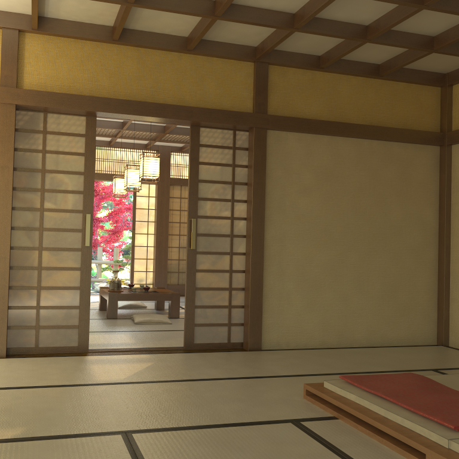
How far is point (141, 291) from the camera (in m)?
7.492
